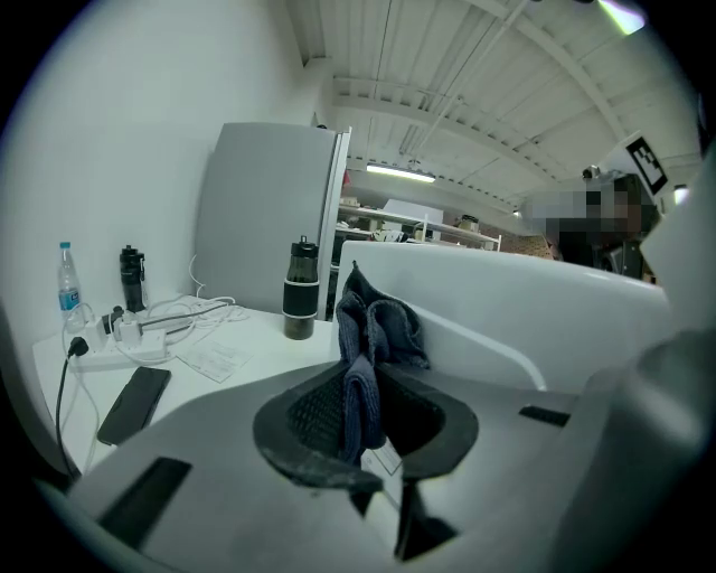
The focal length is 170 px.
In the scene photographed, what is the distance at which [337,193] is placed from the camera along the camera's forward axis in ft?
1.951

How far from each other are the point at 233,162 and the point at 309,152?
305 mm

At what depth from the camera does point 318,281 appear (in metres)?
0.447

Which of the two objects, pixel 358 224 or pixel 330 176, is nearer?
pixel 330 176

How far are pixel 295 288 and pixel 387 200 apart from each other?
413.4 centimetres

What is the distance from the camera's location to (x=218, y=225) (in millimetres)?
522

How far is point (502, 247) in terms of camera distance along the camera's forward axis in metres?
3.860

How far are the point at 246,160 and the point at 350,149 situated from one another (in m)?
2.985

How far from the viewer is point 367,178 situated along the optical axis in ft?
11.129

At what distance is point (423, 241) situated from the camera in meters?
3.190

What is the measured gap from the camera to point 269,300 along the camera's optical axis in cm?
61.3

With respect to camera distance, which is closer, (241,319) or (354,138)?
(241,319)

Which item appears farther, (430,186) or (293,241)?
(430,186)

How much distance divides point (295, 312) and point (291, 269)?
11.1cm

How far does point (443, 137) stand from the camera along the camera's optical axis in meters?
1.886

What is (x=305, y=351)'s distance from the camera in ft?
1.260

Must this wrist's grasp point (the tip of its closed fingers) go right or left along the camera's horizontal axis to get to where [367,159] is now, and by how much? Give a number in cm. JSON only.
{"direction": "right", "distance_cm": 15.3}

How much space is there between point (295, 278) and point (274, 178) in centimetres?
42.9

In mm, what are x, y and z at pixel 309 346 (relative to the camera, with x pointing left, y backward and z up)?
(129, -409, -168)

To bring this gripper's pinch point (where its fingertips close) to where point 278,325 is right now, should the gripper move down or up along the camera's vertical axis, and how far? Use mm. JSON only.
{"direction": "down", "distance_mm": 83}

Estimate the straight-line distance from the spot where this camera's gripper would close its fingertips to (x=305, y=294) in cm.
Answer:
33.4

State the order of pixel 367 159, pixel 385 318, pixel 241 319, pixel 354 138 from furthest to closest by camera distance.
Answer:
pixel 367 159 → pixel 354 138 → pixel 241 319 → pixel 385 318

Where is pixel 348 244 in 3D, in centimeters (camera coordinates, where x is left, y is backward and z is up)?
(1.3, -20.1, 4.4)

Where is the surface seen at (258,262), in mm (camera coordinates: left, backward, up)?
(379, -583, 70)

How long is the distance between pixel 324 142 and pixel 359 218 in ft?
10.705

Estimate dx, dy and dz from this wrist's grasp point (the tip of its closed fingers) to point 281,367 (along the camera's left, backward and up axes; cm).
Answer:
(17.0, -20.0, -12.6)

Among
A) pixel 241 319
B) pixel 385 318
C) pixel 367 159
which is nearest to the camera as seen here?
pixel 385 318
